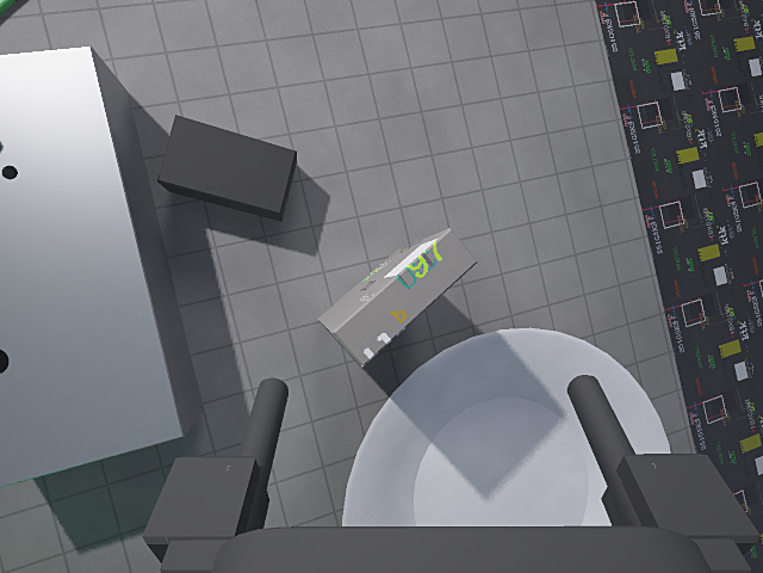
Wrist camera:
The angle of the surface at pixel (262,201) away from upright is 89 degrees.
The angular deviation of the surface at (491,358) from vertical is 60 degrees.
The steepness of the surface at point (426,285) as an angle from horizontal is 0 degrees.
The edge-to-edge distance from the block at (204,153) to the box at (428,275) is 50 mm.
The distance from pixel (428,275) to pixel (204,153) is 121 mm.
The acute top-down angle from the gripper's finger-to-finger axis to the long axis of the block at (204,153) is 14 degrees.
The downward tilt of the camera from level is 78 degrees.
